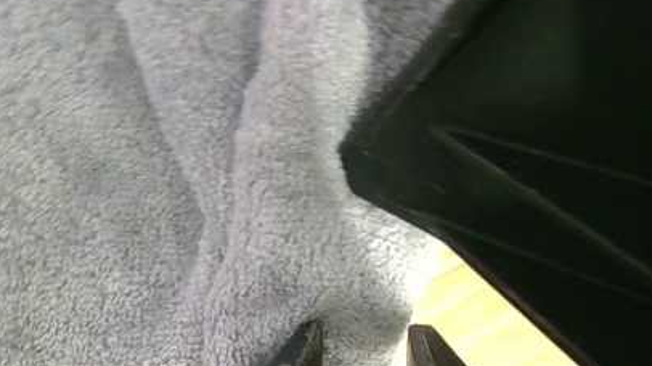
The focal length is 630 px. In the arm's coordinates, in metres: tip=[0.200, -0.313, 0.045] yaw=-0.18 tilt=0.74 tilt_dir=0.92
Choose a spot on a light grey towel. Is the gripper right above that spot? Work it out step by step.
Light grey towel: at (126, 65)
Spot straight below the gripper: (368, 339)
Offset right in the picture ~ -0.049 m
Offset up in the picture ~ 0.061 m
Picture right, in the arm's axes = (cos(yaw), sin(yaw)) = (cos(-0.18), sin(-0.18)) = (0.984, -0.179)
Picture up, in the arm's axes = (-sin(yaw), cos(yaw)) = (0.179, 0.984)
Move = offset right * picture right + offset up * picture up = -0.049 * (0.984, -0.179) + 0.061 * (0.179, 0.984) = (-0.037, 0.069) m
New position = tip + move = (0.200, -0.313) + (-0.037, 0.069) = (0.163, -0.244) m
Length of the move = sqrt((-0.037)**2 + 0.069**2) = 0.078 m
Lined up (within 0.02 m)? 0.078 >= 0.02, so no
